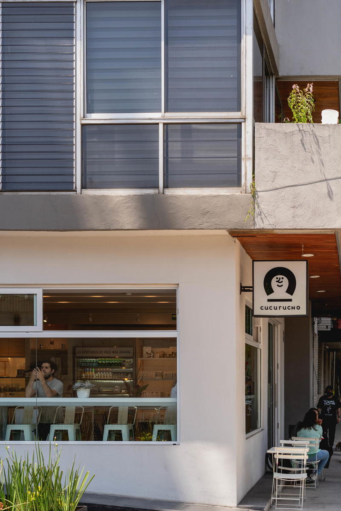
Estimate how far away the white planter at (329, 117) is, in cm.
821.1
